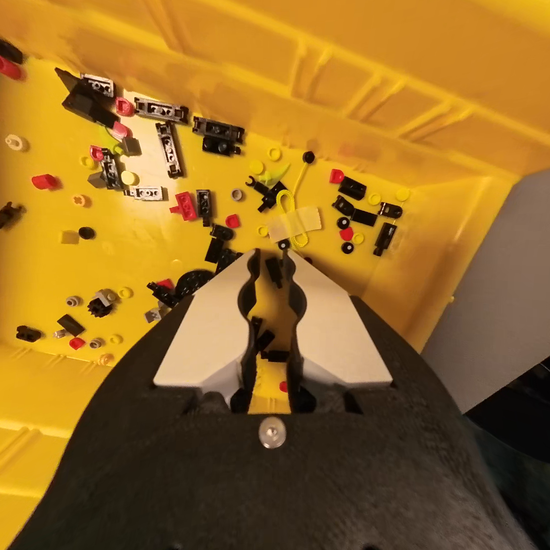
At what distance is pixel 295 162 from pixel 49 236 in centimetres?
16.5

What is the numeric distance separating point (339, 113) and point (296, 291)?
76 millimetres

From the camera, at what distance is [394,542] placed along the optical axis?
37 mm

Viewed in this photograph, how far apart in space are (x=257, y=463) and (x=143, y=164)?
16.2cm

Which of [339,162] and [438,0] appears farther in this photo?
[339,162]

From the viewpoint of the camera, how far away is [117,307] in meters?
0.166

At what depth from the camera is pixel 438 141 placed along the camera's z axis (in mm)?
93

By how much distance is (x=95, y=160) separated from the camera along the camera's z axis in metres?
0.138

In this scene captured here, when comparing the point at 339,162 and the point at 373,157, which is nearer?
the point at 373,157

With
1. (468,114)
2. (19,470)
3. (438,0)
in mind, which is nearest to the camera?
(438,0)

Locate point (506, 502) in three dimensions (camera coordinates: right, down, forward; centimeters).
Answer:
(140.0, 137.9, 139.8)

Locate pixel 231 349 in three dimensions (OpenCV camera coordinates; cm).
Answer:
(-1.4, 2.4, 7.3)

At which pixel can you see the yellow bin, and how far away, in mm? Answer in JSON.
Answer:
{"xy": [327, 74], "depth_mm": 75}

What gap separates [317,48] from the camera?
2.60 inches

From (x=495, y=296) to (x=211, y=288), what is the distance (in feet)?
0.690

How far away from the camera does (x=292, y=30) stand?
6.3 cm

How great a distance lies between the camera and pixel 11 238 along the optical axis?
149mm

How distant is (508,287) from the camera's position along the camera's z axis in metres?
0.174
